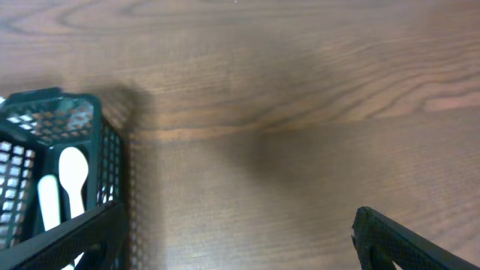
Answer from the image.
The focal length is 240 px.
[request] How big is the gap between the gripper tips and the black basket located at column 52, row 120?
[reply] roughly 10.8in
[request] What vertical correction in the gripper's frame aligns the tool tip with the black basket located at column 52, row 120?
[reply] down: 1.0in
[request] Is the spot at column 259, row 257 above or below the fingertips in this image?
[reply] below
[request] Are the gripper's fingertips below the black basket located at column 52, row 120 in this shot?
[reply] yes
